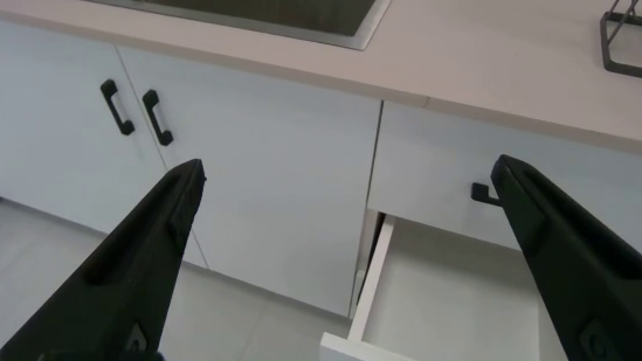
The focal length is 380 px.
Depth of pixel [268, 182] from the viewer in millimetres? Answer in a sentence.
=> I'd say 639 millimeters.
What's the camera depth reading for pixel [77, 74] in millimetres? Tell me briefly.
=> 603 millimeters.
What is the distance between the camera and pixel [408, 303] in millimetres? Tell me briefly.
=> About 660 millimeters from the camera.
In this picture, how far from the camera is pixel [249, 352] in millimetres? Tell me briefly.
=> Somewhere near 914 millimeters.
Report the point-to-point distance between pixel [249, 352] and pixel [253, 286]. (Unit: millimetres) Tell me briefly.
=> About 168 millimeters apart.
Pixel [351, 293] is how far from the camera in millimetres? Tell me briefly.
=> Somewhere near 807 millimeters.
